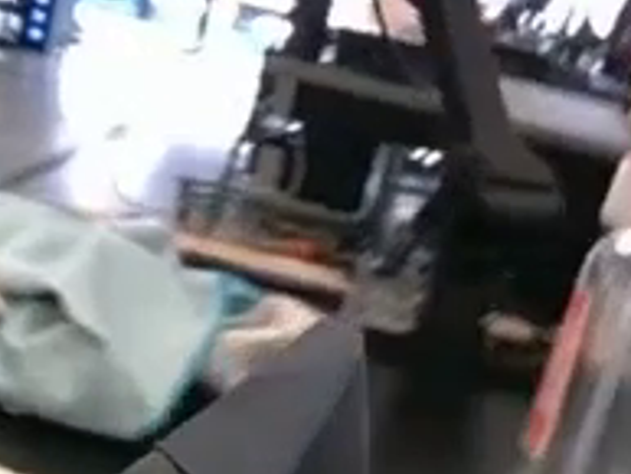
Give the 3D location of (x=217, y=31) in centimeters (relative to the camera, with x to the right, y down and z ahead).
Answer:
(-47.5, -102.5, 529.3)

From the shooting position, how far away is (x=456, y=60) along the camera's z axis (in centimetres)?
82.6

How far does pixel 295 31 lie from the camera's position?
4.066 feet

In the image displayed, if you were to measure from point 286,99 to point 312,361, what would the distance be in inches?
45.13

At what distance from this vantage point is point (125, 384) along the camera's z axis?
1.824ft

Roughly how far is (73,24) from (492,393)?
16.579 ft

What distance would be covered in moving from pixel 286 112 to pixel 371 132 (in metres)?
0.115

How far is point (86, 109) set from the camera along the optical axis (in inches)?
206.22

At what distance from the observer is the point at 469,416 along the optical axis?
28.02 inches

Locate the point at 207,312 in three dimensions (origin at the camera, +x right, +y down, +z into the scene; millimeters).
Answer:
(-62, 44, 637)

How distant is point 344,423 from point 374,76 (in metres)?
1.136

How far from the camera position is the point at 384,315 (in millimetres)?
800

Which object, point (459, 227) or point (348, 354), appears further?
point (459, 227)

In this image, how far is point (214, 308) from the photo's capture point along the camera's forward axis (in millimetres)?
643

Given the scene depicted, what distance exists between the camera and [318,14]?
124.5 centimetres

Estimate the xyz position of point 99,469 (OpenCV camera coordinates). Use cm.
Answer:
(-10.5, 11.4, 54.1)

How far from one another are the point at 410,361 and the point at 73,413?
0.299 metres

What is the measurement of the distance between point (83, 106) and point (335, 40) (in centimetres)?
421.2

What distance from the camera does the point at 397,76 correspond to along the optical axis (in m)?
1.201
